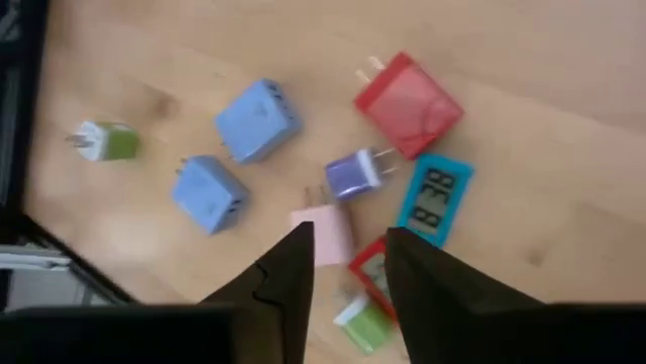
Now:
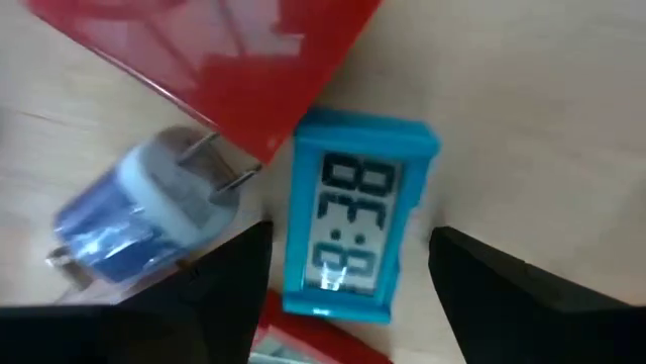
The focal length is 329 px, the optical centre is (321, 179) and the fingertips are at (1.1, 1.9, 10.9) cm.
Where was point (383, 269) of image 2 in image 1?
[443, 224]
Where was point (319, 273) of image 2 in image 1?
[414, 219]
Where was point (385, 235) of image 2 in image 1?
[446, 207]
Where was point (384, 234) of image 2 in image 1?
[446, 207]
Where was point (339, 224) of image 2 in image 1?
[428, 198]
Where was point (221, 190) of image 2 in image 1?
[383, 174]
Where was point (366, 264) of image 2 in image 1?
[436, 221]
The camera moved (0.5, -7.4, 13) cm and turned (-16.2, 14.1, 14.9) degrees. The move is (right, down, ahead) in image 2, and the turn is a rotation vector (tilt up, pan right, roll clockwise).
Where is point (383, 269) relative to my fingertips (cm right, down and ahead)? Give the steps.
Match in image 1: (443, 224)
Lens distortion: small
Corrected for the turn = (443, 224) rotated by (16.2, -14.1, -14.9) degrees = (353, 110)
Disparity in y = 110 - 269 = -159 px
Pixels from centre = 110 - 179 = -69 px
Depth = (focal length · move down - pixels from centre · move ahead) / disparity = (329 · (-7.4) - (-69) · 13) / (-159) = (-2434.6 - (-897)) / (-159) = -1537.6 / (-159) = 9.7 cm
Right of the camera = (x - centre x) · depth / focal length = (383 - 321) · 9.7 / 329 = 1.8 cm
Down from the camera = (y - centre y) · depth / focal length = (269 - 179) · 9.7 / 329 = 2.7 cm
From the fingertips = (right, down, depth) - fingertips = (1.8, 2.7, 9.7) - (1.1, 1.9, 10.9) = (0.7, 0.8, -1.2) cm
Between the fingers? yes
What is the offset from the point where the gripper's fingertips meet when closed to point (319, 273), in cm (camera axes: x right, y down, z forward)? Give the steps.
Match in image 1: (414, 219)
Lens distortion: small
Corrected for the turn = (414, 219) rotated by (16.2, -14.1, -14.9) degrees = (327, 112)
Disparity in y = 112 - 273 = -161 px
Pixels from centre = 112 - 179 = -67 px
Depth = (focal length · move down - pixels from centre · move ahead) / disparity = (329 · (-7.4) - (-67) · 13) / (-161) = (-2434.6 - (-871)) / (-161) = -1563.6 / (-161) = 9.7 cm
Right of the camera = (x - centre x) · depth / focal length = (319 - 321) · 9.7 / 329 = -0.1 cm
Down from the camera = (y - centre y) · depth / focal length = (273 - 179) · 9.7 / 329 = 2.8 cm
From the fingertips = (right, down, depth) - fingertips = (-0.1, 2.8, 9.7) - (1.1, 1.9, 10.9) = (-1.2, 0.9, -1.2) cm
Between the fingers? yes
